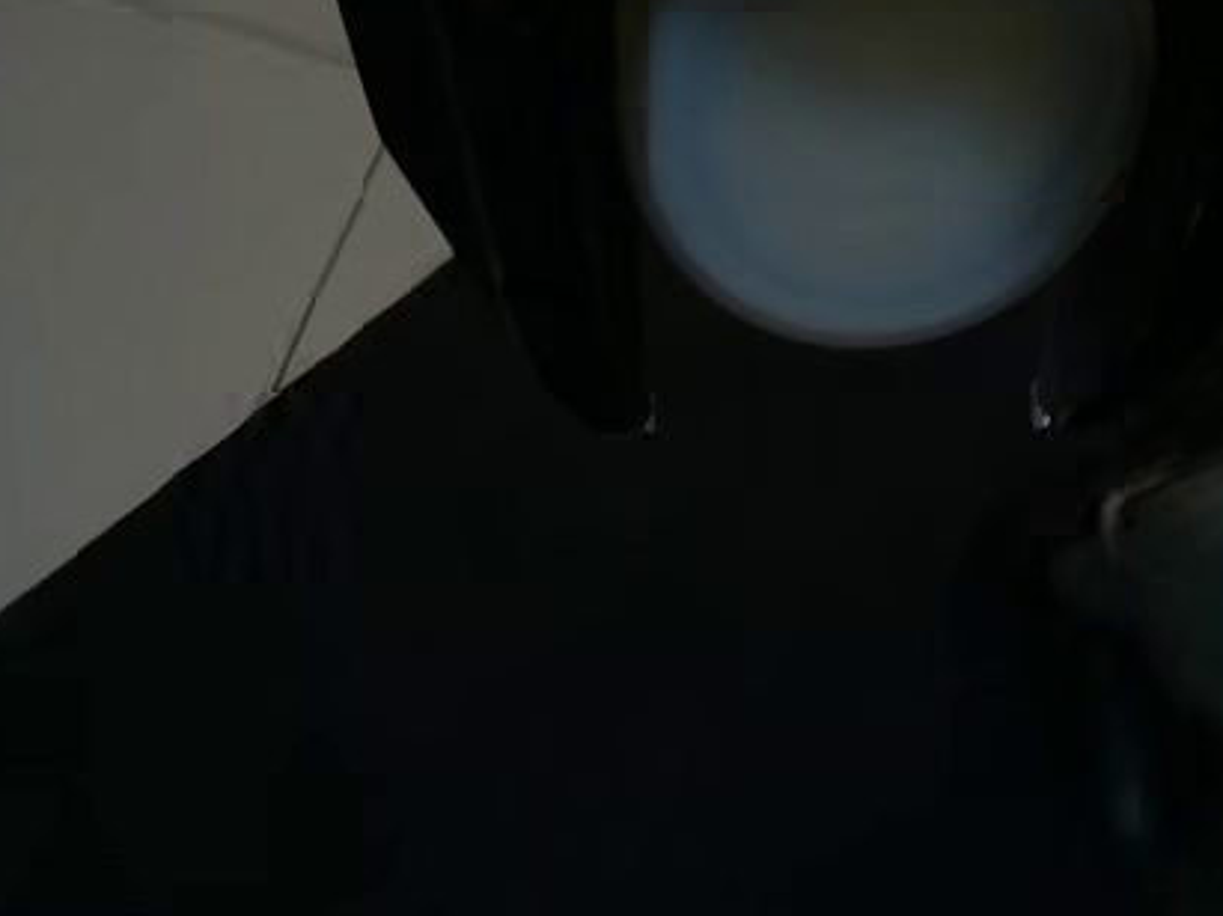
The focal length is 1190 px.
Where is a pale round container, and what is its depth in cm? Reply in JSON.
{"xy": [894, 22], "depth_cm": 8.0}
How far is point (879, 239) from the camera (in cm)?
9.2
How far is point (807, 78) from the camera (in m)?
0.08
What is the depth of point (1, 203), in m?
0.84
